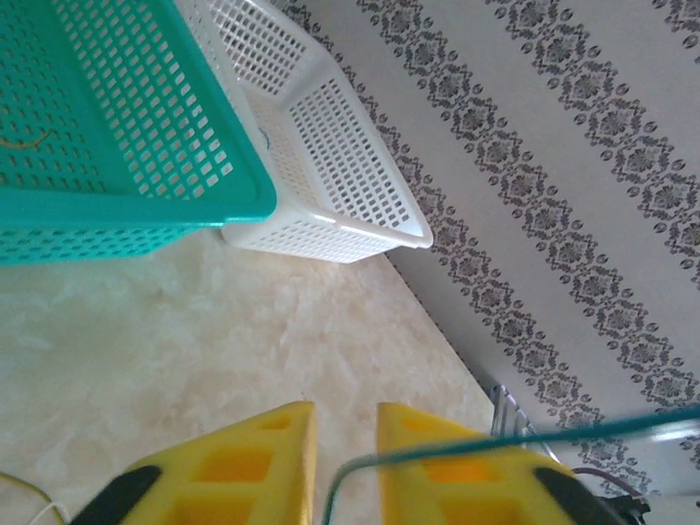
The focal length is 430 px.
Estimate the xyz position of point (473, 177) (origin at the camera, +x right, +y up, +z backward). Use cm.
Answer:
(19.5, 13.2, -64.2)

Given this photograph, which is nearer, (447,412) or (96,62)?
(96,62)

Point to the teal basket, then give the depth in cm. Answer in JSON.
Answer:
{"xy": [111, 111], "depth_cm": 34.0}

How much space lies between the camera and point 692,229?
1.805 ft

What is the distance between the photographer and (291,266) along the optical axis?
450 mm

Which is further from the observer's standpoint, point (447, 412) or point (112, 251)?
point (447, 412)

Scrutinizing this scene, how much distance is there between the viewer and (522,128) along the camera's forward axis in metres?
0.598

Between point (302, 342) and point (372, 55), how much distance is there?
47.7cm

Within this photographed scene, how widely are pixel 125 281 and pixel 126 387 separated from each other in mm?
76

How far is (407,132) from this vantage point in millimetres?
663

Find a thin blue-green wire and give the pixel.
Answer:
(492, 439)

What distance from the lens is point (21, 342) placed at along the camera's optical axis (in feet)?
0.745

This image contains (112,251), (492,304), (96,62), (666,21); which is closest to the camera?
(112,251)

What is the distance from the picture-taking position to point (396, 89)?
65.3 cm

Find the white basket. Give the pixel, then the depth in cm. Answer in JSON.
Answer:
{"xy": [329, 143], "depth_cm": 59.1}

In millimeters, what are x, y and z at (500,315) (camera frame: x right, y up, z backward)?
(249, -78, -678)

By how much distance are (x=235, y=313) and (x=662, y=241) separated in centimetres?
56.1

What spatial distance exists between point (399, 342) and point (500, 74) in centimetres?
39.3

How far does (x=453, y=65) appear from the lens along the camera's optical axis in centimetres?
61.3

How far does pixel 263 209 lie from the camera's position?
0.273m
